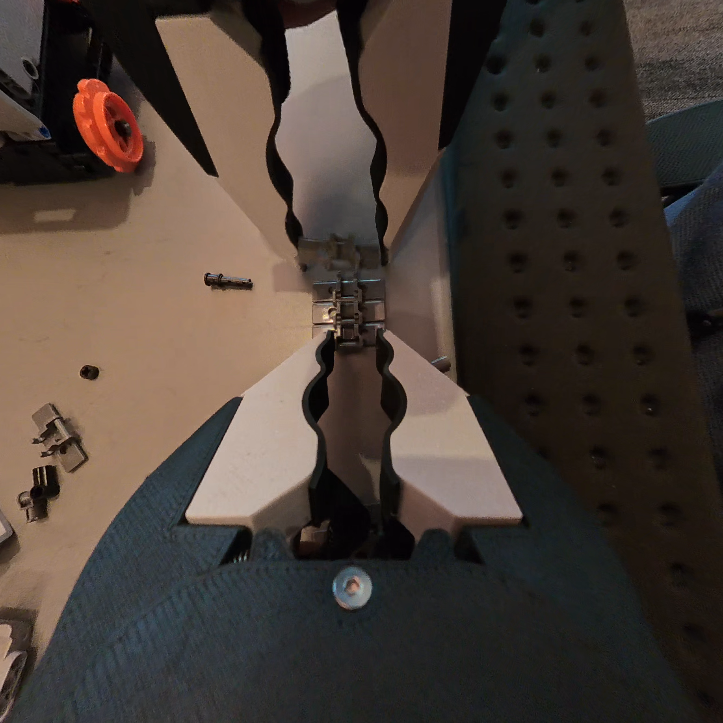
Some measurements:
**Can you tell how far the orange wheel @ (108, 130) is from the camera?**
16.1 cm

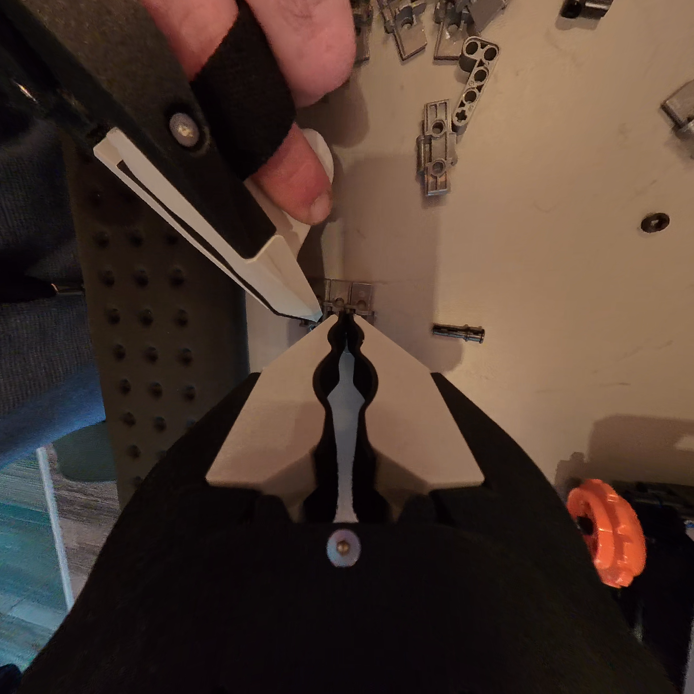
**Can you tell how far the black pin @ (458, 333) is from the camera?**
14.4 cm

